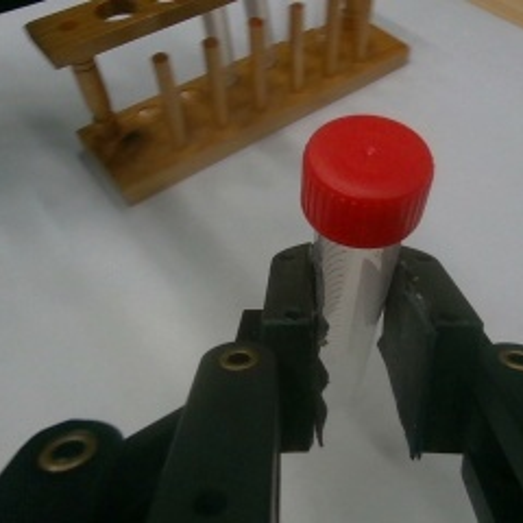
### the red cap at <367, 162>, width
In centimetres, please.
2.0 cm

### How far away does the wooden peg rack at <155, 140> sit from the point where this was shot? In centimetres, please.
29.4 cm

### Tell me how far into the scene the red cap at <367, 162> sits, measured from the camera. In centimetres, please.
7.4 cm

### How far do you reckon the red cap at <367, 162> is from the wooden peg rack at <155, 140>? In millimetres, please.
250 mm

